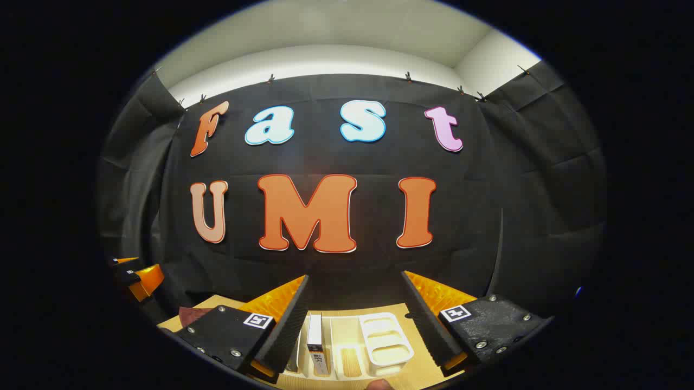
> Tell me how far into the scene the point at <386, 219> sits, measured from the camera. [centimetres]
About 60.7 cm
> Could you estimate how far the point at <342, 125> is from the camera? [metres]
About 0.617 m
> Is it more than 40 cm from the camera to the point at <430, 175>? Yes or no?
Yes
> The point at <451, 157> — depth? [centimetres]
About 66.0 cm
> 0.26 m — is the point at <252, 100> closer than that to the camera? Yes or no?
No
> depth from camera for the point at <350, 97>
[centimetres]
About 64.7 cm
